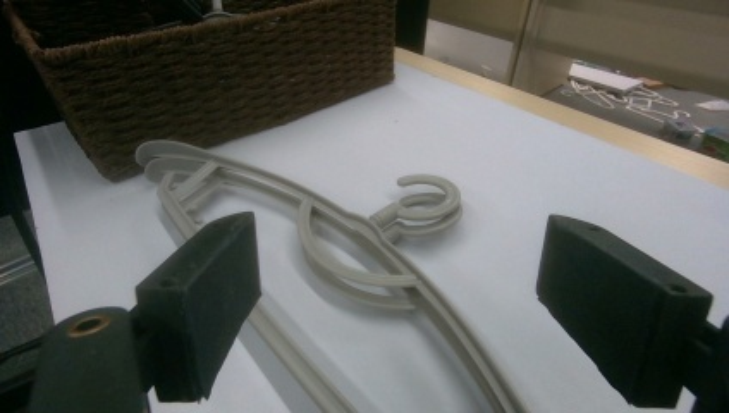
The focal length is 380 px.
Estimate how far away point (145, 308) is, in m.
0.06
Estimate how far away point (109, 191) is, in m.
0.35
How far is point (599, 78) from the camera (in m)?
1.94
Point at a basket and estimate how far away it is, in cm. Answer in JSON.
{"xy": [198, 83], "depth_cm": 36.1}
